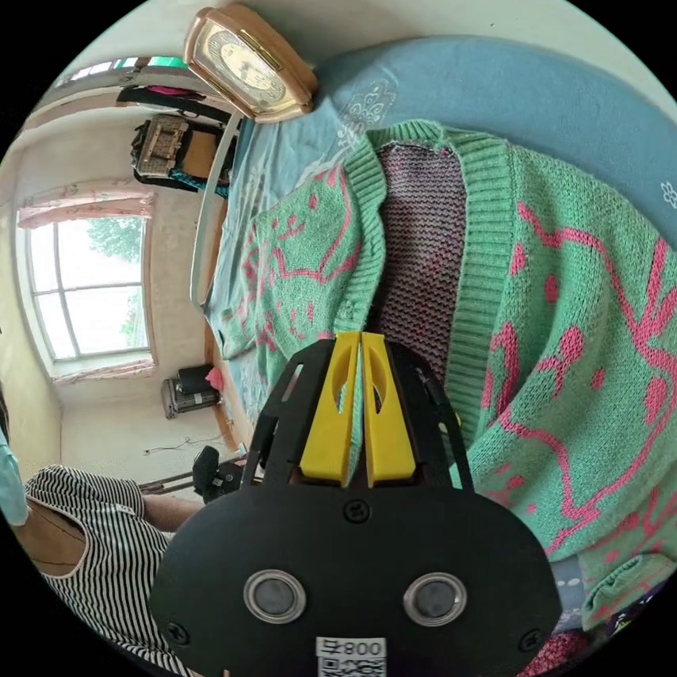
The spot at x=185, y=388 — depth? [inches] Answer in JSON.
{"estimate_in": 129.4}

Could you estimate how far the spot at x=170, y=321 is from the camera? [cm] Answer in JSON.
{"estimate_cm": 287.7}

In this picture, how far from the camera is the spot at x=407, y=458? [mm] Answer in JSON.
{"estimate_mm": 60}

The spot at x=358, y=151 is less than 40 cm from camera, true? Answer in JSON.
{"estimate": true}

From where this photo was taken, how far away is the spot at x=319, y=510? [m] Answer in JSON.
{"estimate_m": 0.045}

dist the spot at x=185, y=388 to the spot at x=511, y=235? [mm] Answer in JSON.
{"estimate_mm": 4316}

